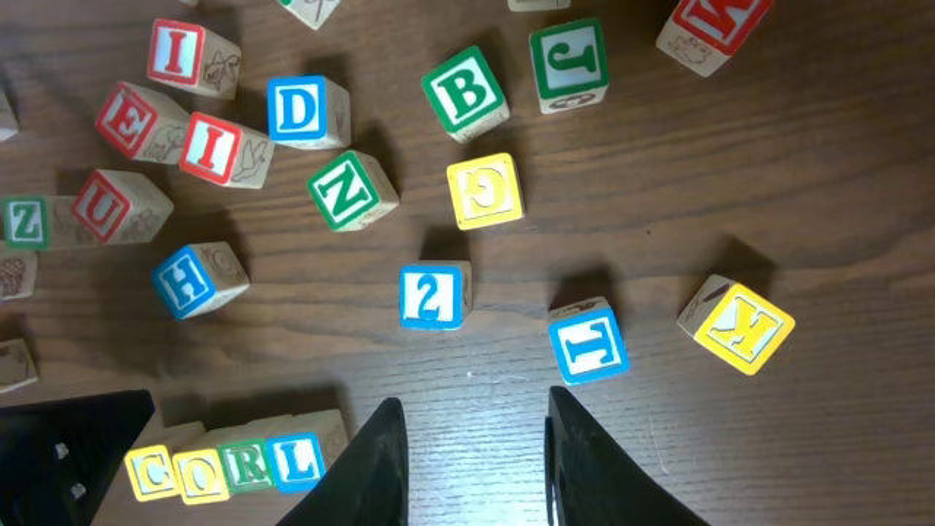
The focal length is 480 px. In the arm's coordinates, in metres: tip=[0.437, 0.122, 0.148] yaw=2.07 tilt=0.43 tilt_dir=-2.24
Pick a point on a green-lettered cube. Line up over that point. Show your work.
Green-lettered cube: pixel (566, 46)
Going straight down, the gripper lands at: (517, 317)
Offset right in the picture ≈ 0.023 m
Offset up in the picture ≈ 0.123 m
Picture right, in the arm's axes = (cos(yaw), sin(yaw)) = (cos(2.07), sin(2.07)) = (-0.479, 0.878)
Picture up, in the arm's axes = (-sin(yaw), cos(yaw)) = (-0.878, -0.479)
Move = offset right × picture right + offset up × picture up = 0.023 × (-0.479, 0.878) + 0.123 × (-0.878, -0.479) = (-0.119, -0.039) m
New position = tip + move = (0.437, 0.122) + (-0.119, -0.039) = (0.318, 0.083) m
Distance to move = √((-0.119)² + (-0.039)²) = 0.125 m
Lined up already (within 0.02 m)? 0.125 ≥ 0.02, so no
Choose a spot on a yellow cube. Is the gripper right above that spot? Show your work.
Yellow cube: pixel (482, 177)
Going straight down, the gripper lands at: (517, 317)
Offset right in the picture ≈ -0.013 m
Offset up in the picture ≈ 0.068 m
Picture right, in the arm's axes = (cos(yaw), sin(yaw)) = (cos(2.07), sin(2.07)) = (-0.479, 0.878)
Picture up, in the arm's axes = (-sin(yaw), cos(yaw)) = (-0.878, -0.479)
Move = offset right × picture right + offset up × picture up = -0.013 × (-0.479, 0.878) + 0.068 × (-0.878, -0.479) = (-0.053, -0.044) m
New position = tip + move = (0.437, 0.122) + (-0.053, -0.044) = (0.384, 0.078) m
Distance to move = √((-0.053)² + (-0.044)²) = 0.069 m
Lined up (within 0.02 m)? 0.069 ≥ 0.02, so no
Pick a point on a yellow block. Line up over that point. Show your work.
Yellow block: pixel (199, 479)
Going straight down, the gripper lands at: (517, 317)
Offset right in the picture ≈ -0.169 m
Offset up in the picture ≈ -0.090 m
Picture right, in the arm's axes = (cos(yaw), sin(yaw)) = (cos(2.07), sin(2.07)) = (-0.479, 0.878)
Picture up, in the arm's axes = (-sin(yaw), cos(yaw)) = (-0.878, -0.479)
Move = offset right × picture right + offset up × picture up = -0.169 × (-0.479, 0.878) + (-0.090) × (-0.878, -0.479) = (0.160, -0.105) m
New position = tip + move = (0.437, 0.122) + (0.160, -0.105) = (0.597, 0.017) m
Distance to move = √(0.160² + (-0.105)²) = 0.191 m
Lined up already (within 0.02 m)? 0.191 ≥ 0.02, so no
